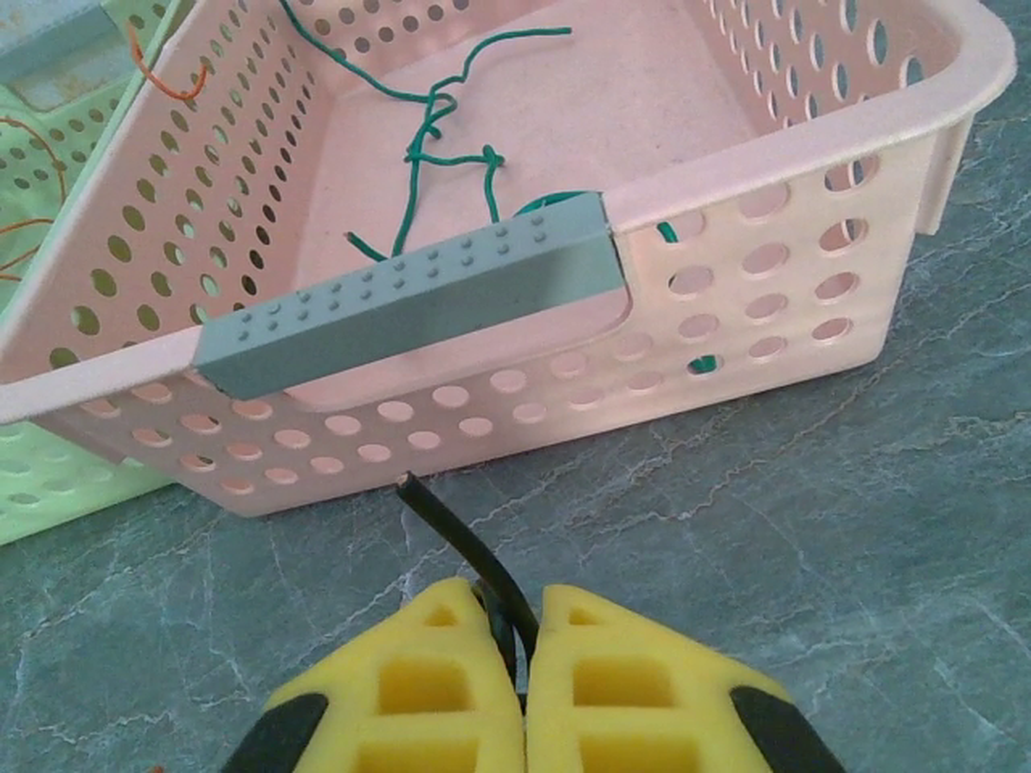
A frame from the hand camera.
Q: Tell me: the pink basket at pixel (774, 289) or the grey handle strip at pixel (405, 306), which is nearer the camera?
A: the grey handle strip
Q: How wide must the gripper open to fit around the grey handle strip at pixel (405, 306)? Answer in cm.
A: approximately 1.6 centimetres
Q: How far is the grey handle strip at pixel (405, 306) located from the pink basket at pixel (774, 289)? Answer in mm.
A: approximately 75 millimetres
